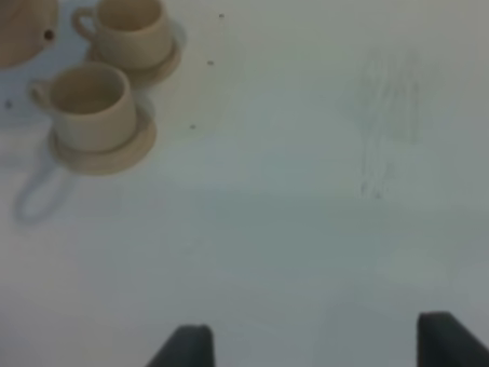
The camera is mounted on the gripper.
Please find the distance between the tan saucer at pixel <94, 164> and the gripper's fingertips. Roughly 0.370 m
